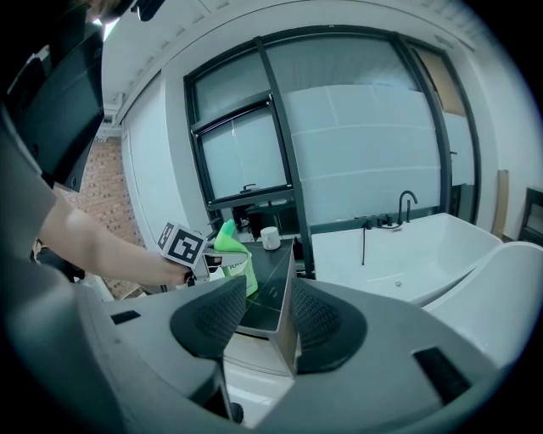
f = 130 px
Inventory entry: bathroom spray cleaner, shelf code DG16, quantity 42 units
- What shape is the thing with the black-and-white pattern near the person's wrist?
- It is shaped like a cube.
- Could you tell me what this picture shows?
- A gripper with dark fingertips reaches toward a dark countertop holding a green bottle and a white object, with a person's arm on the left and a white bathtub by large dark-framed windows.
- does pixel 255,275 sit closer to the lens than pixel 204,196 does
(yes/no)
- yes
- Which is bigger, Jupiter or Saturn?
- Jupiter
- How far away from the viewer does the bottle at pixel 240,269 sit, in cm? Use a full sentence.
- The bottle at pixel 240,269 lies at roughly 32.4 cm from the camera.
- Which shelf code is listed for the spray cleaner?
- DG16
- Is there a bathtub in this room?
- Yes, there is.
